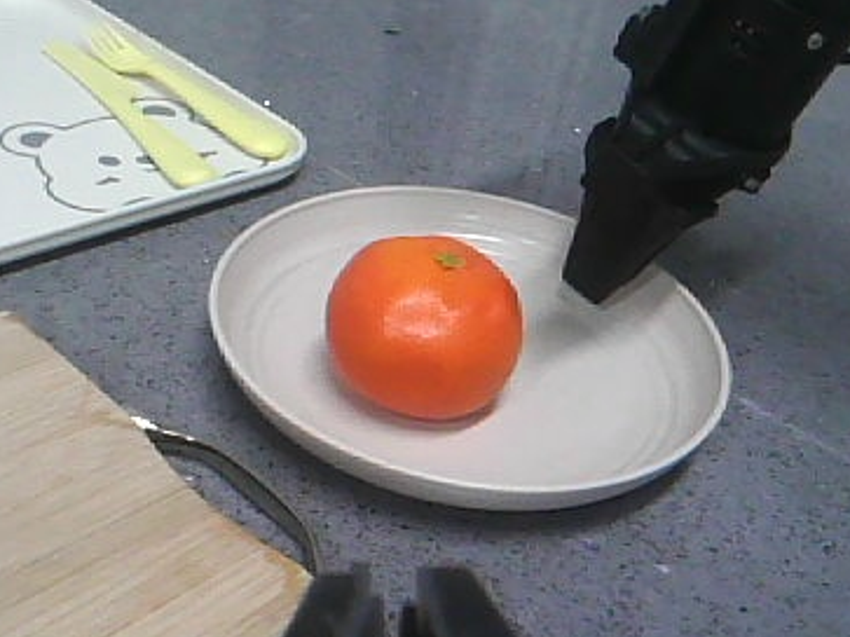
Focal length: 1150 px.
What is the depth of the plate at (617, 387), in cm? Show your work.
Real span ≈ 19.3 cm
Opposite edges: (208, 297), (725, 401)
Span in the image = √((725 - 208)² + (401 - 297)²) = 527 px
Distance = focal length · real span / span in the image = 1150 · 19.3 / 527 = 42.1 cm
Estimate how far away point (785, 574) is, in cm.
38.8
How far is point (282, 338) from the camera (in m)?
0.45
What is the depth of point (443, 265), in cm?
40.4
